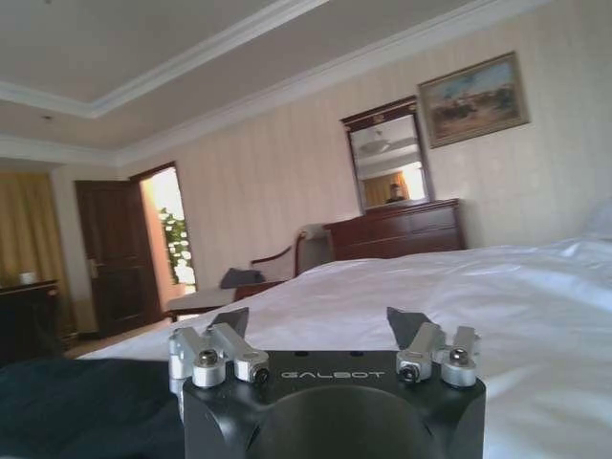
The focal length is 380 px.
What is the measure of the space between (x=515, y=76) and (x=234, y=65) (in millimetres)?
2433

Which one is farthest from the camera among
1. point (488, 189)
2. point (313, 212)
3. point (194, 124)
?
point (194, 124)

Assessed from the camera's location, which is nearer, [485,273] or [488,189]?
[485,273]

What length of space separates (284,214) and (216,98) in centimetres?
148.1

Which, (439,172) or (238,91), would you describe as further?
(238,91)

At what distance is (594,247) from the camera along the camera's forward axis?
0.890 m

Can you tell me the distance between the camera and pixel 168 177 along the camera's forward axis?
5017 mm

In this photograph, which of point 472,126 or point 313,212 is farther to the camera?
point 313,212

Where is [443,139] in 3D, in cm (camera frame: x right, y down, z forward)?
(127.0, -84.0, 335.2)

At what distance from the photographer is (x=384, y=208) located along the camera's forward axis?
3.604m

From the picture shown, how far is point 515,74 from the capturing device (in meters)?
3.064

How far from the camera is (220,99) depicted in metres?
4.169

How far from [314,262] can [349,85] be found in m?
1.807

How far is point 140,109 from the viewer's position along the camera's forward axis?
4003 mm

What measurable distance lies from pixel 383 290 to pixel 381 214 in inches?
93.94

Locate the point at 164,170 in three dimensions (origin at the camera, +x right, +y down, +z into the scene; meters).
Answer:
(-1.831, -0.829, 4.996)

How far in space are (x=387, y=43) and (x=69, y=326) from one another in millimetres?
4976

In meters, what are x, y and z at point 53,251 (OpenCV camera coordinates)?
(-3.263, 0.255, 4.869)

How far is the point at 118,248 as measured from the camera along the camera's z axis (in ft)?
16.166

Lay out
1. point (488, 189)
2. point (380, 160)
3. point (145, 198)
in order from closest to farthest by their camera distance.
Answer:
point (488, 189) → point (380, 160) → point (145, 198)

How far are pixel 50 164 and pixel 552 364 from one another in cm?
555.2

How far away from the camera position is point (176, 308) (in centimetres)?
398.7

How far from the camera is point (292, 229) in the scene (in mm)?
4125
